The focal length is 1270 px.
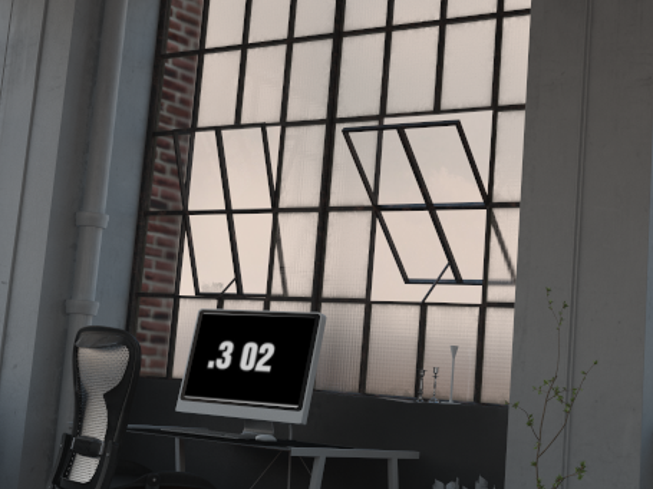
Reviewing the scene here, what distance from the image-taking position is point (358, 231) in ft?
20.3

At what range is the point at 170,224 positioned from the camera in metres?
6.91

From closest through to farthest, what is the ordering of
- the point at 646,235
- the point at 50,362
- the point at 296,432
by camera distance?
1. the point at 646,235
2. the point at 296,432
3. the point at 50,362

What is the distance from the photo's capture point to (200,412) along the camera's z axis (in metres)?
5.64

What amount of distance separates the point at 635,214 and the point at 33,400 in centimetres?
315

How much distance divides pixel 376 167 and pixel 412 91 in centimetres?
44

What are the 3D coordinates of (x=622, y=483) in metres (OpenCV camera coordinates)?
(1.12, 0.91, 4.92)

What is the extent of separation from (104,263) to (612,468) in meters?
3.04

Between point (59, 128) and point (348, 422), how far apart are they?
2.16 m

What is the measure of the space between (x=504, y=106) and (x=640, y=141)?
882 mm

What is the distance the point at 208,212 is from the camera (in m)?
6.74

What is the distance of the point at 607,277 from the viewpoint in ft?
16.6

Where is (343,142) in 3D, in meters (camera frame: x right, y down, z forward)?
(0.09, -0.51, 6.32)

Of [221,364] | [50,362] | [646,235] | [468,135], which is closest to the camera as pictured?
[646,235]

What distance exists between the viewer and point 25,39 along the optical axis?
682 cm

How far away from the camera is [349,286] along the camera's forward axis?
617 centimetres

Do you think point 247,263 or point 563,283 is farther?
point 247,263

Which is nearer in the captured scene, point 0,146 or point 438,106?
point 438,106

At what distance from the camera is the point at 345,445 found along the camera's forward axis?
5.86 metres

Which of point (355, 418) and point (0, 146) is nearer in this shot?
point (355, 418)

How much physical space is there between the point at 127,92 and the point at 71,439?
244cm

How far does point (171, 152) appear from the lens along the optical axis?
6981 millimetres

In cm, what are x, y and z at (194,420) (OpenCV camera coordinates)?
(-66, 88, 641)
